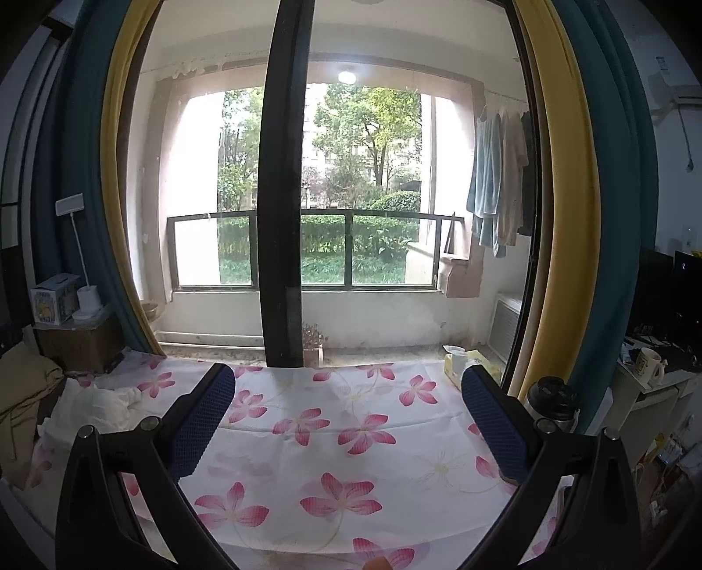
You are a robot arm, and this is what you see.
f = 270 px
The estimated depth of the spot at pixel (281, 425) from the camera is 43.8 cm.
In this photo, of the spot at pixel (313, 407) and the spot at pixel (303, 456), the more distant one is the spot at pixel (313, 407).
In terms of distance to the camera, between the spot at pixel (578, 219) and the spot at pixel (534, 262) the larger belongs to the spot at pixel (534, 262).
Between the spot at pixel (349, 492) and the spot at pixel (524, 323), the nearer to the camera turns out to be the spot at pixel (349, 492).
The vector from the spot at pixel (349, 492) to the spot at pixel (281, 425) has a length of 18.8 cm.
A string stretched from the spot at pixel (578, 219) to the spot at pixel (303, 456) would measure 74.8 cm.
